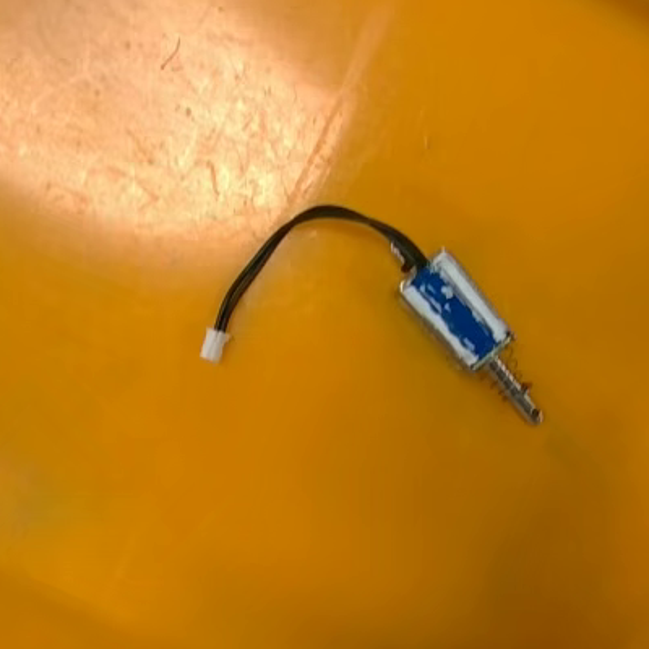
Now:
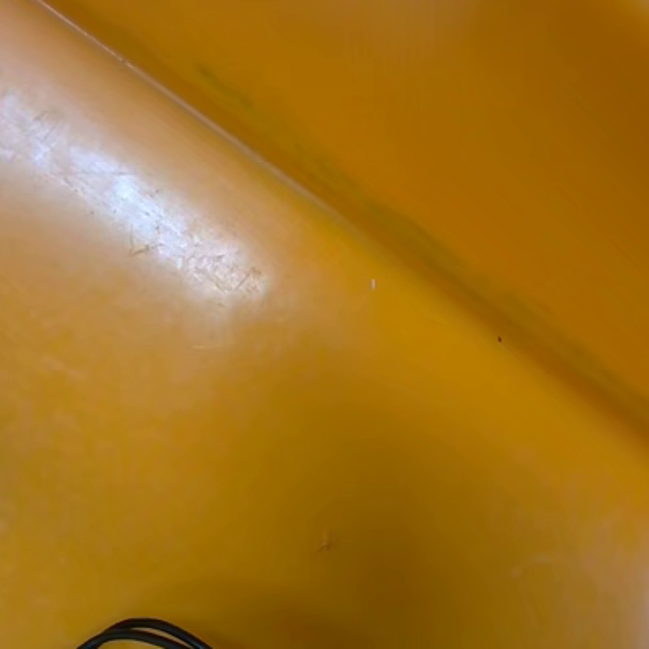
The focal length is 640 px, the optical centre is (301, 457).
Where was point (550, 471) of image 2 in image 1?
[589, 67]
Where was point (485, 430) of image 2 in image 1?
[537, 42]
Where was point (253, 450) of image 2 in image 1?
[372, 81]
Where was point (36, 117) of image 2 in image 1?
out of view
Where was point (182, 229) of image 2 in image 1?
out of view
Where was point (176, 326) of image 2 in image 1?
out of view
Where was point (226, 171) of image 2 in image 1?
out of view
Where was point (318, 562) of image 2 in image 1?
[424, 159]
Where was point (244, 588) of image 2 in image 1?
[374, 185]
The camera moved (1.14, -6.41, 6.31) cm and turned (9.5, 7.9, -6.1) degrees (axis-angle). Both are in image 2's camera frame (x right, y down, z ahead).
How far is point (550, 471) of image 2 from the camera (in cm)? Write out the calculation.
Same point in image 1: (589, 67)
Lens distortion: small
Corrected for the turn = (589, 67) rotated by (-9.5, -7.9, 6.1) degrees = (501, 239)
Shift in y = 239 - 471 = -232 px
Pixels from centre = 239 - 457 = -218 px
Depth = (focal length * move down - pixels from centre * move ahead) / shift = (640 * (-6.41) - (-218) * 6.31) / (-232) = (-4102.4 - (-1375.58)) / (-232) = -2726.82 / (-232) = 11.8 cm
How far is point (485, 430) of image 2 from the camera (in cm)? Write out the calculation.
Same point in image 1: (537, 42)
Lens distortion: too large to triangulate
Depth by eye ≈ 11.3 cm
